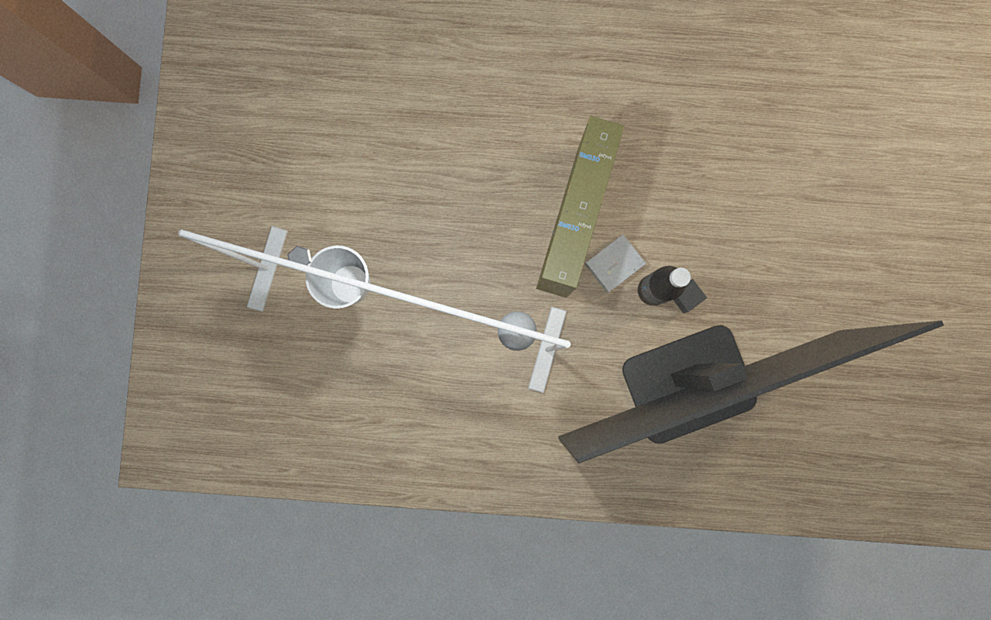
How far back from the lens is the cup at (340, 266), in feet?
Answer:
4.0
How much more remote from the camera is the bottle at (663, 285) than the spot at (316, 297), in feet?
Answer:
0.7
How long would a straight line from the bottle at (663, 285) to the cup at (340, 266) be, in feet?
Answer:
1.8
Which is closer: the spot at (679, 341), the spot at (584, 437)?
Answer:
spot at (584, 437)
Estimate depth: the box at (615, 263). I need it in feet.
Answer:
4.9
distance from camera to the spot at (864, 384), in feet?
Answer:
5.0
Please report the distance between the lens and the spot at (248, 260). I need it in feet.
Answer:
4.6
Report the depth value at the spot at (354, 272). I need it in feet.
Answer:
4.0
